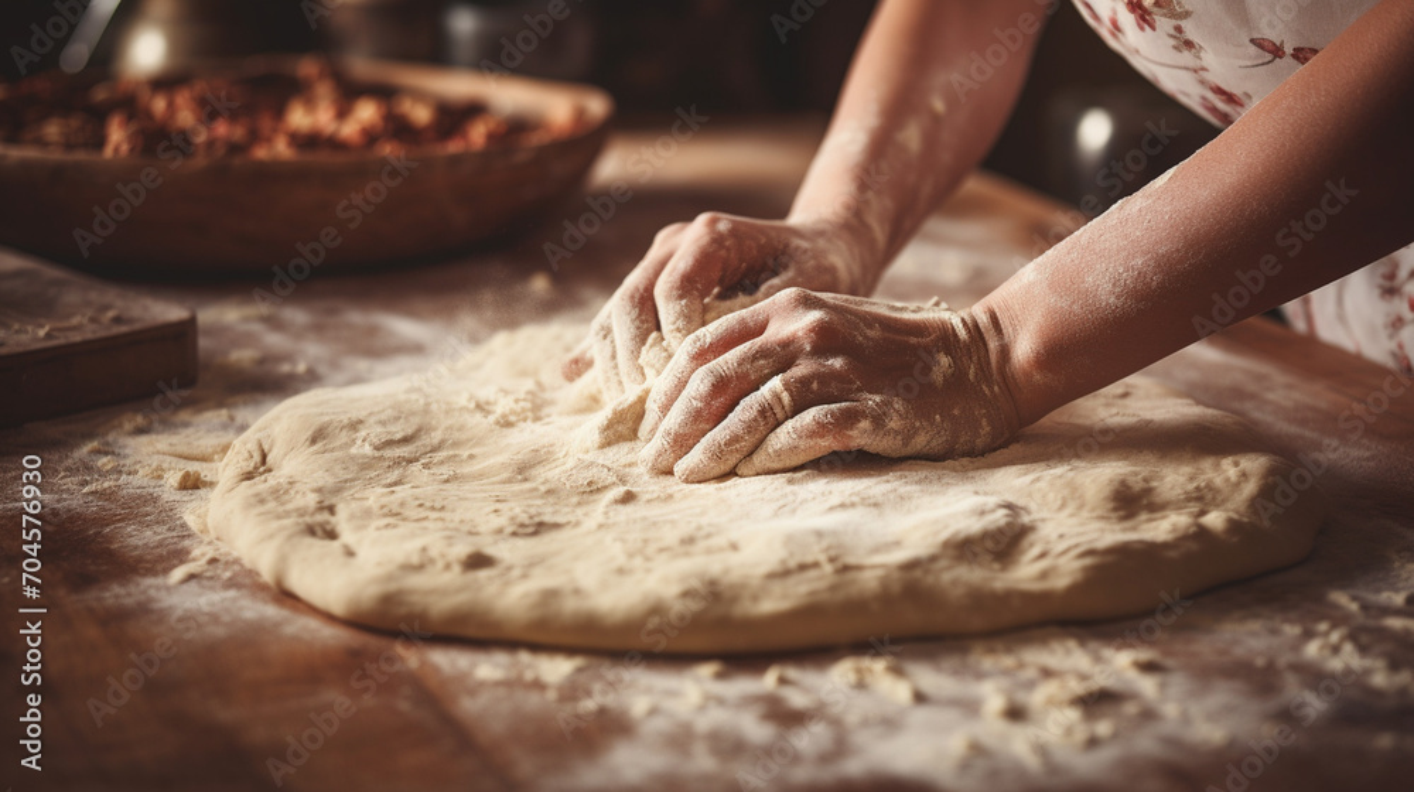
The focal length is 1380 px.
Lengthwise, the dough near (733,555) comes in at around 450 mm.
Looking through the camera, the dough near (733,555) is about 540 mm away.
